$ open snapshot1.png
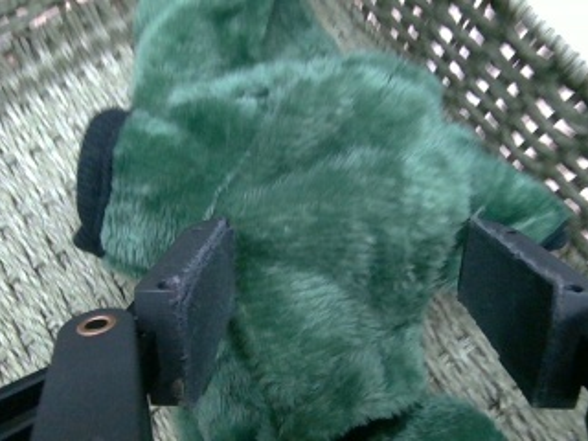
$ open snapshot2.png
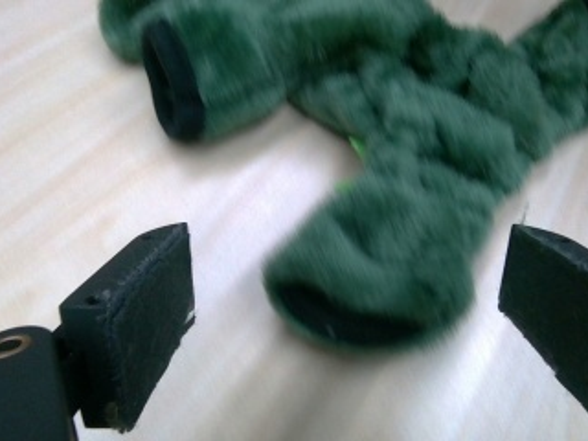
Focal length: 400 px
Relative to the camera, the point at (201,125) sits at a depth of 16.5 centimeters.
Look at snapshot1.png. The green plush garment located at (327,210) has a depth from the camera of 9.0 centimeters.
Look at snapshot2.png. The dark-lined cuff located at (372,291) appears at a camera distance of 12.4 centimeters.
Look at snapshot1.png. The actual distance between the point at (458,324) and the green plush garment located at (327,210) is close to 9.8 centimeters.
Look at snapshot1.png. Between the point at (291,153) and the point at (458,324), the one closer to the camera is the point at (291,153).
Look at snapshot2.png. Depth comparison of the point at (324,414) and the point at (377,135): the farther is the point at (377,135).
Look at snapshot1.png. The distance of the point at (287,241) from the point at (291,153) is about 2.1 centimeters.
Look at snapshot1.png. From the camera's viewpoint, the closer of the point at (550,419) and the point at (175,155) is the point at (175,155).
